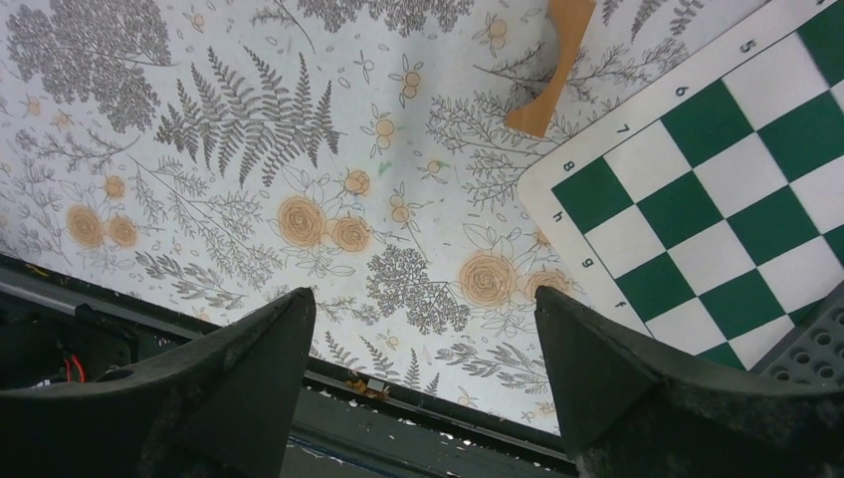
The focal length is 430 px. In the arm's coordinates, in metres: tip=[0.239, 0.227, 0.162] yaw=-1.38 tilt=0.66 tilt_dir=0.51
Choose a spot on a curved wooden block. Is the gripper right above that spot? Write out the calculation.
Curved wooden block: pixel (537, 119)
Going straight down, the gripper lands at: (479, 214)
Offset right in the image ≈ 0.035 m
Offset up in the image ≈ 0.062 m
Image right, in the arm's axes = (cos(yaw), sin(yaw)) = (cos(-1.38), sin(-1.38)) = (0.190, -0.982)
Image up, in the arm's axes = (-sin(yaw), cos(yaw)) = (0.982, 0.190)
Move = offset right · image right + offset up · image up = 0.035 · (0.190, -0.982) + 0.062 · (0.982, 0.190) = (0.068, -0.023) m
Target = tip + move = (0.239, 0.227) + (0.068, -0.023) = (0.307, 0.204) m
Distance to move = √(0.068² + (-0.023)²) = 0.072 m
Lined up (within 0.02 m)? 0.072 ≥ 0.02, so no
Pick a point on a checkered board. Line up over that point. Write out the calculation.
Checkered board: pixel (684, 203)
Going straight down, the gripper lands at: (479, 214)
Offset right in the image ≈ 0.126 m
Offset up in the image ≈ 0.012 m
Image right, in the arm's axes = (cos(yaw), sin(yaw)) = (cos(-1.38), sin(-1.38)) = (0.190, -0.982)
Image up, in the arm's axes = (-sin(yaw), cos(yaw)) = (0.982, 0.190)
Move = offset right · image right + offset up · image up = 0.126 · (0.190, -0.982) + 0.012 · (0.982, 0.190) = (0.036, -0.121) m
Target = tip + move = (0.239, 0.227) + (0.036, -0.121) = (0.275, 0.106) m
Distance to move = √(0.036² + (-0.121)²) = 0.126 m
Lined up to begin with (within 0.02 m)? 0.126 ≥ 0.02, so no
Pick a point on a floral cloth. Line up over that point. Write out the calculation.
Floral cloth: pixel (262, 148)
Going straight down, the gripper lands at: (479, 214)
Offset right in the image ≈ -0.164 m
Offset up in the image ≈ 0.044 m
Image right, in the arm's axes = (cos(yaw), sin(yaw)) = (cos(-1.38), sin(-1.38)) = (0.190, -0.982)
Image up, in the arm's axes = (-sin(yaw), cos(yaw)) = (0.982, 0.190)
Move = offset right · image right + offset up · image up = -0.164 · (0.190, -0.982) + 0.044 · (0.982, 0.190) = (0.012, 0.169) m
Target = tip + move = (0.239, 0.227) + (0.012, 0.169) = (0.251, 0.396) m
Distance to move = √(0.012² + 0.169²) = 0.169 m
Lined up to begin with (within 0.02 m)? 0.169 ≥ 0.02, so no
